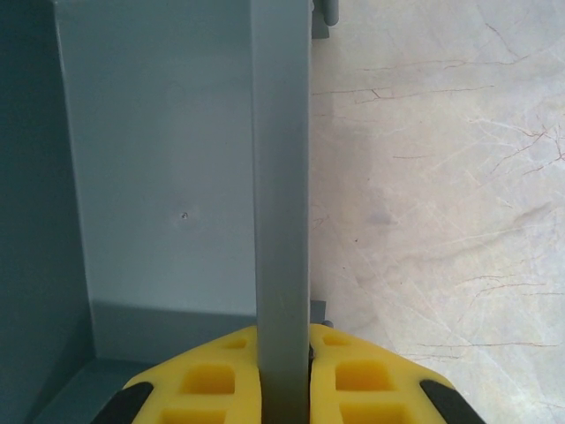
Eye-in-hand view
Between pixel column 539, row 198 and pixel column 370, row 365, the object deeper in the scene is pixel column 539, row 198.
Between pixel column 514, row 103 and pixel column 500, row 390, the object deeper in the scene is pixel column 500, row 390.
Between pixel column 17, row 270 and pixel column 71, row 299, the object deeper in the scene is pixel column 71, row 299.
Relative to the camera, pixel column 204, row 187 sits at a depth of 17.9 centimetres.
From pixel column 17, row 270 to pixel column 514, row 103 it is 23.9 centimetres.
From pixel column 500, row 390 to pixel column 539, row 198 it is 10.2 centimetres.
The direct distance between pixel column 204, row 187 and pixel column 71, row 299 works out to 9.6 centimetres.
